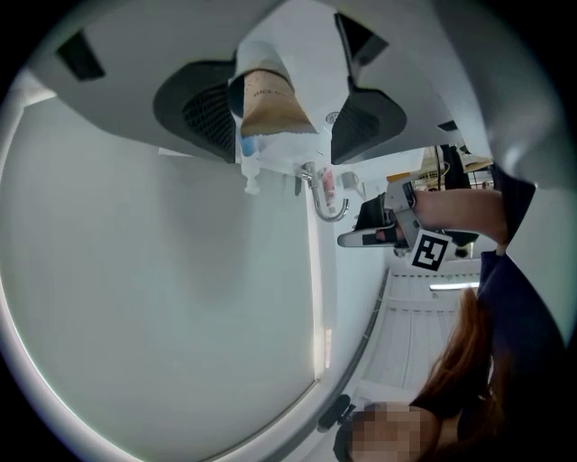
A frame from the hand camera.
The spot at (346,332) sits 1026 mm from the camera.
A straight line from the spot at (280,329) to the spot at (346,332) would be 795 mm long.
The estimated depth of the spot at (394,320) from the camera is 1849 mm.
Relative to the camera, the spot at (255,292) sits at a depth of 574 mm.
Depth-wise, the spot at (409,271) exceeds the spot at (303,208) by 2416 mm.
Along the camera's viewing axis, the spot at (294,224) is 791 mm out.
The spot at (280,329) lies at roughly 670 mm from the camera.
